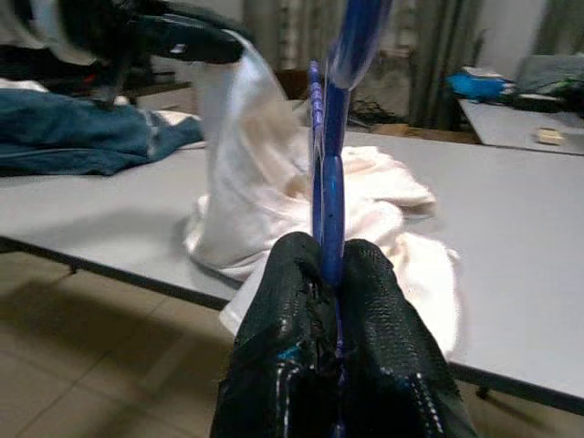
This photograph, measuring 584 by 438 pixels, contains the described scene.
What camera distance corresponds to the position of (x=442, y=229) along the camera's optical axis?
481 millimetres

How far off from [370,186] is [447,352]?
0.813ft

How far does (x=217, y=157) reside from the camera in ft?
1.035

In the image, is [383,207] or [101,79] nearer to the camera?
[101,79]

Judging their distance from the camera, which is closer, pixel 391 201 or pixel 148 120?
pixel 391 201

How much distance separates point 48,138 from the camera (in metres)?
0.622

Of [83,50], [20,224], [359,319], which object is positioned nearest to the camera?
[359,319]

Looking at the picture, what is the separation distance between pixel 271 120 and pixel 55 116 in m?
0.489

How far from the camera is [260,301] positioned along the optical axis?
70mm

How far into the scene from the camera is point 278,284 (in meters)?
0.071

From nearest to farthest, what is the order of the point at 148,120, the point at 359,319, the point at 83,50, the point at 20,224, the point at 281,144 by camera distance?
the point at 359,319 < the point at 83,50 < the point at 281,144 < the point at 20,224 < the point at 148,120

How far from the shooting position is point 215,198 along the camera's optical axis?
0.327 metres

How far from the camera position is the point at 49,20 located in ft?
0.789

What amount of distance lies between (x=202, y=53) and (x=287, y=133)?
0.102 m

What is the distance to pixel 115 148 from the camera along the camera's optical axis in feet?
2.225

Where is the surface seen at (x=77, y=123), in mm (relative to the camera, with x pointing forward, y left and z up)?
(631, 369, 159)

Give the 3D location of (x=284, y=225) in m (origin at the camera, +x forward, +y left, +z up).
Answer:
(0.332, 0.007, -0.009)

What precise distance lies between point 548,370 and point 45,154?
73.4 centimetres

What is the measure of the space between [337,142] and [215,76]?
24.2 cm

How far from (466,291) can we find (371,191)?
0.170 metres

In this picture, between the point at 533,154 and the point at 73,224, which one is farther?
the point at 533,154

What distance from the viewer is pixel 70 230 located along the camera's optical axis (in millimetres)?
453

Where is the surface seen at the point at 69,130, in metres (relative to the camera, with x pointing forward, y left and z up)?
(0.628, 0.379, 0.147)
